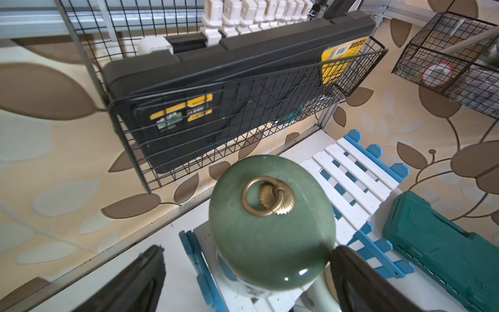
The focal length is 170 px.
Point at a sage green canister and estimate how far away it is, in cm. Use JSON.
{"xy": [291, 259], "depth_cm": 8.7}
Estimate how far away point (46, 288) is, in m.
0.344
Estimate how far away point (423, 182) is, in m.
0.620
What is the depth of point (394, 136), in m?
0.635
